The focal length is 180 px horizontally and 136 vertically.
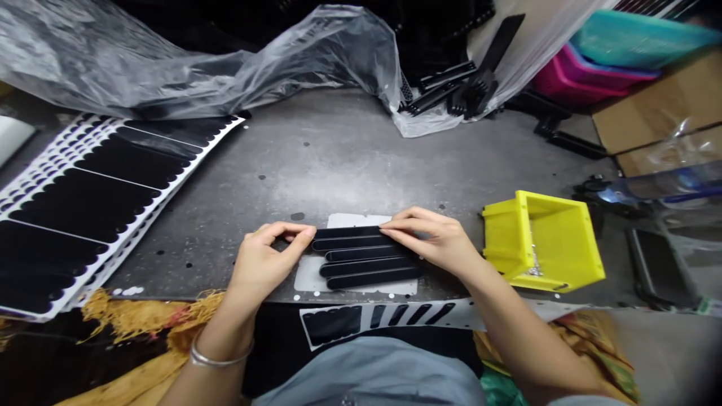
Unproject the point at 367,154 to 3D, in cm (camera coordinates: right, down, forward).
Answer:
(2.6, -12.6, 34.6)

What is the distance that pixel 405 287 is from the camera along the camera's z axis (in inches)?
10.74

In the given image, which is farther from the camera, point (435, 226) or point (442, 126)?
point (442, 126)

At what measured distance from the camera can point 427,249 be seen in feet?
0.713

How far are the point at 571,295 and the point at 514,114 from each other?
1.693 feet

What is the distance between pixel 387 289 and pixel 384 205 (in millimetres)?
171

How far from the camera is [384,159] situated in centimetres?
34.9

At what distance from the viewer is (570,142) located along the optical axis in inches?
16.56

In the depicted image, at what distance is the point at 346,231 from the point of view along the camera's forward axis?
29.2 centimetres

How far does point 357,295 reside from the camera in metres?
0.262

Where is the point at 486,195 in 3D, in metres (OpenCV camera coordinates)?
(0.262, -0.023, 0.353)

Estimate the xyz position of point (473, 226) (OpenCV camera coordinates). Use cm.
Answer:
(21.6, 5.3, 32.4)

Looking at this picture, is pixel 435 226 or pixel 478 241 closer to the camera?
pixel 435 226

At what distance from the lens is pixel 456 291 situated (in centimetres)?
28.2

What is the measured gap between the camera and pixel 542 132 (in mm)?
426

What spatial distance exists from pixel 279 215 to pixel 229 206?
0.079 m

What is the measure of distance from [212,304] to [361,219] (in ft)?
0.765

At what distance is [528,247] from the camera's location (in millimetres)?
237

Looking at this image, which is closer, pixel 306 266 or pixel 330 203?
pixel 306 266

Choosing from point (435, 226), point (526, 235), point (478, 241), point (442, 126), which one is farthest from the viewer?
point (442, 126)

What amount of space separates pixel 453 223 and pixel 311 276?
8.45 inches

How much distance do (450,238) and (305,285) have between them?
0.213m

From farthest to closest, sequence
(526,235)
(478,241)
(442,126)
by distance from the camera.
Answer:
(442,126)
(478,241)
(526,235)
